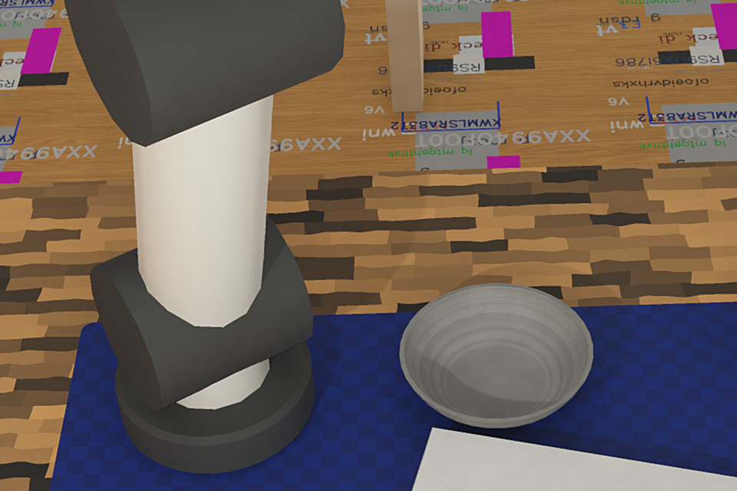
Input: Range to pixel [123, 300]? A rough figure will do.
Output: about 40 inches
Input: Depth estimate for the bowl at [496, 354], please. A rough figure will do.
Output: about 45 inches
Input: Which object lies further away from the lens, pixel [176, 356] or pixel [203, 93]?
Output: pixel [176, 356]
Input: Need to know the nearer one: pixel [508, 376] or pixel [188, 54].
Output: pixel [188, 54]
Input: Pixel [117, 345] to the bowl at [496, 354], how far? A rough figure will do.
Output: about 10 inches
